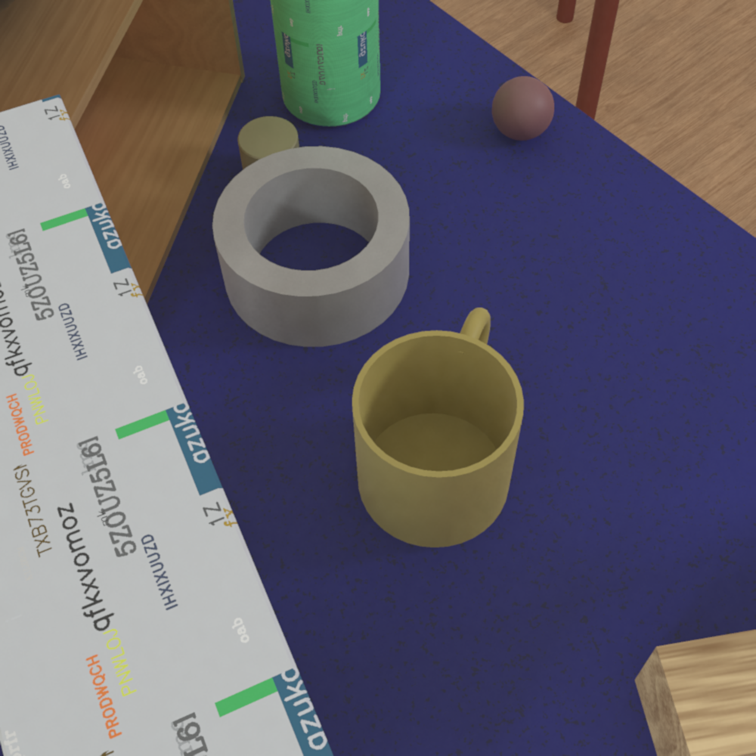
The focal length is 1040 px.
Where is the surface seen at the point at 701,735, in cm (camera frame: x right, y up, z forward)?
(13.3, -14.8, 43.1)

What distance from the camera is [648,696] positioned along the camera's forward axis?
1.557ft

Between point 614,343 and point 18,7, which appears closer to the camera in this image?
point 18,7

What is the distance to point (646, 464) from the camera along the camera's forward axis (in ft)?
1.82

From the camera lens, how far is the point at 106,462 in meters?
0.24

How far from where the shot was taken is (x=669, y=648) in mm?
451

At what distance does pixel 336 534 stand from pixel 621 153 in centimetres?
32.0

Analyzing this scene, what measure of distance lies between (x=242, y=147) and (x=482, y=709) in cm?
35.4

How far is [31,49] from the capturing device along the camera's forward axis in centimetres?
50.6

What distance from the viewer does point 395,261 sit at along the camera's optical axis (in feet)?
1.88

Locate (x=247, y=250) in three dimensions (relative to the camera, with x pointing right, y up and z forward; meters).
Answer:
(-0.072, 0.070, 0.575)

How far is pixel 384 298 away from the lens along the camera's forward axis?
590 mm

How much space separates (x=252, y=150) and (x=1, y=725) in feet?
1.55

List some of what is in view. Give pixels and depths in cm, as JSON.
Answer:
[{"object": "mug", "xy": [437, 428], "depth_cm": 56.3}]

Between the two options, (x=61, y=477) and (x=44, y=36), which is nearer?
(x=61, y=477)

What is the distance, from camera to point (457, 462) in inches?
21.73

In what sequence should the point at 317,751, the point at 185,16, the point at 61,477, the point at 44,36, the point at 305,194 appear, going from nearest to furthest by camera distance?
1. the point at 317,751
2. the point at 61,477
3. the point at 44,36
4. the point at 305,194
5. the point at 185,16

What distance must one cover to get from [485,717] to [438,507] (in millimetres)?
99
